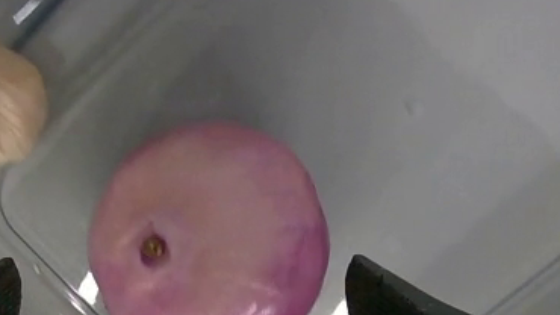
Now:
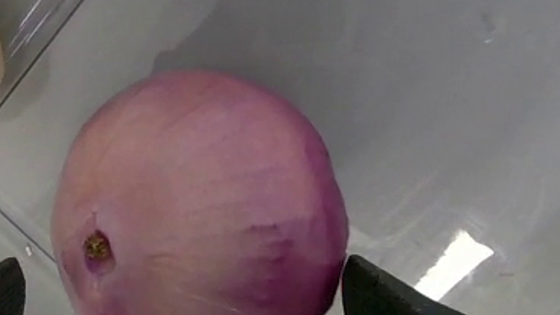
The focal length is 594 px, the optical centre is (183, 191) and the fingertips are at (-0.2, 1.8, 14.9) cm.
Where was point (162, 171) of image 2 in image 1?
[211, 189]
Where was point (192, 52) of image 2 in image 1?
[177, 115]
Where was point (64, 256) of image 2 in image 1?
[116, 257]
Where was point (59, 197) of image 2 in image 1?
[108, 212]
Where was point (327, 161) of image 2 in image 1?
[315, 192]
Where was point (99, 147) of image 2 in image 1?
[154, 172]
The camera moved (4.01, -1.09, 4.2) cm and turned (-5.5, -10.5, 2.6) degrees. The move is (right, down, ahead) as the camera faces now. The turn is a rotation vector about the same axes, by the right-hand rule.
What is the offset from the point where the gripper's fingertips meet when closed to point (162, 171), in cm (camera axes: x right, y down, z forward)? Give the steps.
Same point in image 1: (211, 189)
Lens distortion: small
Corrected for the turn = (211, 189) rotated by (5.5, 10.5, -2.6) degrees = (321, 127)
Disparity in x = 321 - 162 = 159 px
Pixels from centre = 321 - 183 = 138 px
Depth = (focal length × move right - pixels from centre × move ahead) / disparity = (594 × 4.01 - 138 × 4.2) / 159 = (2381.94 - 579.6) / 159 = 1802.34 / 159 = 11.3 cm
Right of the camera = (x - centre x) × depth / focal length = (162 - 183) × 11.3 / 594 = -0.4 cm
Down from the camera = (y - centre y) × depth / focal length = (171 - 191) × 11.3 / 594 = -0.4 cm
From the fingertips = (right, down, depth) - fingertips = (-0.4, -0.4, 11.3) - (-0.2, 1.8, 14.9) = (-0.2, -2.2, -3.6) cm
Would the fingertips close on that exact spot? no
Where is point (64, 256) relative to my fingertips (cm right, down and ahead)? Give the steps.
Same point in image 1: (116, 257)
Lens distortion: small
Corrected for the turn = (116, 257) rotated by (5.5, 10.5, -2.6) degrees = (227, 200)
Disparity in x = 227 - 64 = 163 px
Pixels from centre = 227 - 183 = 44 px
Depth = (focal length × move right - pixels from centre × move ahead) / disparity = (594 × 4.01 - 44 × 4.2) / 163 = (2381.94 - 184.8) / 163 = 2197.14 / 163 = 13.5 cm
Right of the camera = (x - centre x) × depth / focal length = (64 - 183) × 13.5 / 594 = -2.7 cm
Down from the camera = (y - centre y) × depth / focal length = (256 - 191) × 13.5 / 594 = 1.5 cm
From the fingertips = (right, down, depth) - fingertips = (-2.7, 1.5, 13.5) - (-0.2, 1.8, 14.9) = (-2.5, -0.3, -1.4) cm
Would the fingertips close on that exact spot? maybe
